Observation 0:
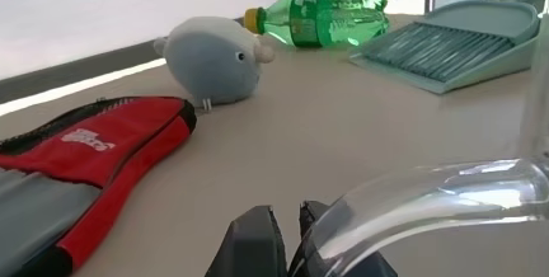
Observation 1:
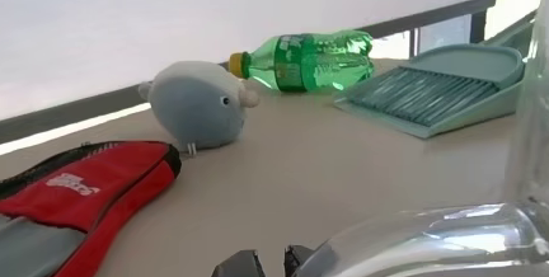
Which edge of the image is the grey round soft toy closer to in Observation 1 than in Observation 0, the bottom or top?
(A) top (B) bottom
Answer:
(B) bottom
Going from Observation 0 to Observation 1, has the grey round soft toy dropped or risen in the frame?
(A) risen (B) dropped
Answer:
(B) dropped
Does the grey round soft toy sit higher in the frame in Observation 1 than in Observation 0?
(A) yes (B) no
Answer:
(B) no
